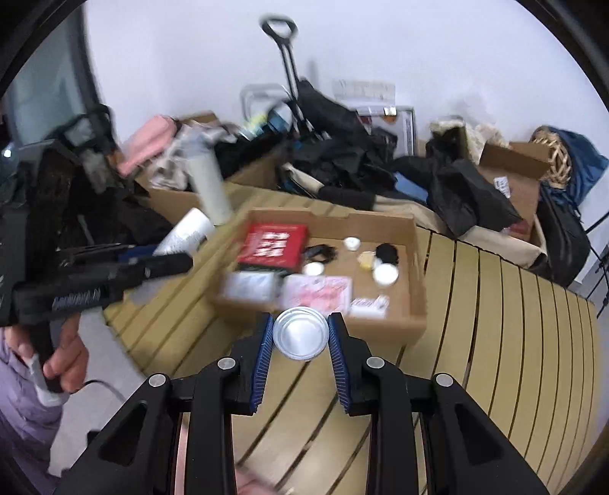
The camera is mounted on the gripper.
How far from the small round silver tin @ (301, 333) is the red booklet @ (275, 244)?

The straight-line distance between the red booklet @ (275, 244) and the small round silver tin @ (301, 333) is 306mm.

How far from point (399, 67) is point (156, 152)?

The straight-line distance between point (156, 152) and point (399, 67) is 1230mm.

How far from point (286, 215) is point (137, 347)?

The straight-line distance between point (137, 347) and point (286, 215) is 385mm.

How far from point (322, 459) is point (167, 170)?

The straight-line distance between point (167, 170) and point (322, 459) is 896mm.

